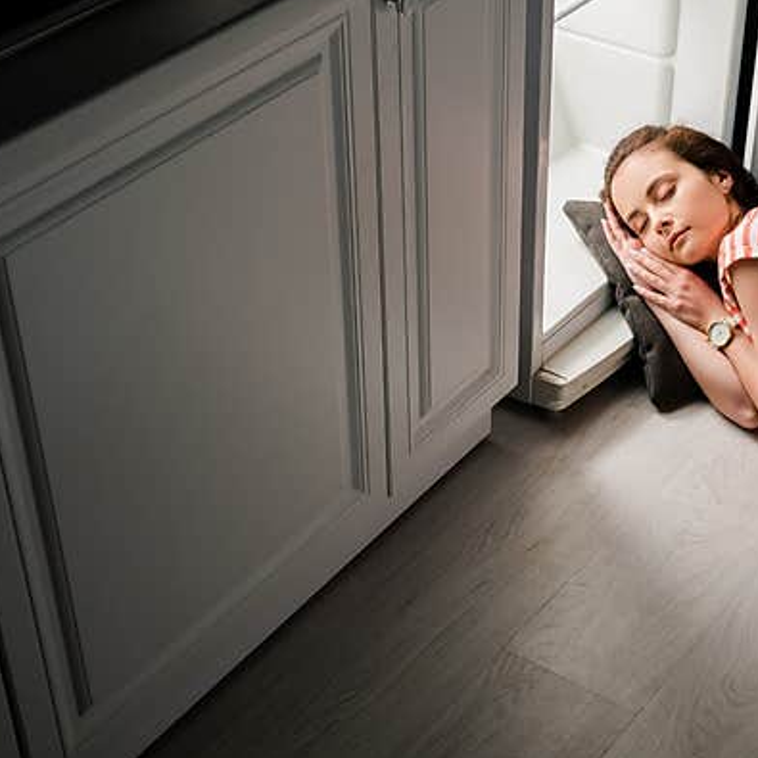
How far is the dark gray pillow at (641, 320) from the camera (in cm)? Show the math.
Edges: (571, 199), (682, 407)
Actual span ≈ 36.1 cm
Span in the image = √((682 - 571)² + (407 - 199)²) = 236 px
Focal length ≈ 1660 px
Depth = focal length · actual span / span in the image = 1660 · 36.1 / 236 = 253.9 cm
